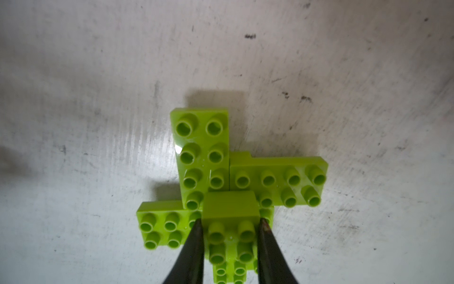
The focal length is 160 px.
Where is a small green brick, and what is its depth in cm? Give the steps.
Pixel: (286, 181)
Edges: (230, 177), (323, 184)
Size in pixels = √((323 - 230)² + (184 - 177)²) = 93 px
Real size ≈ 6.0 cm
Depth = focal length · real size / size in pixels = 160 · 6.0 / 93 = 10.3 cm
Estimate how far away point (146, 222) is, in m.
0.105
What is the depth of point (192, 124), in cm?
8.5
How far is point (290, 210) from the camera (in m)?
0.144
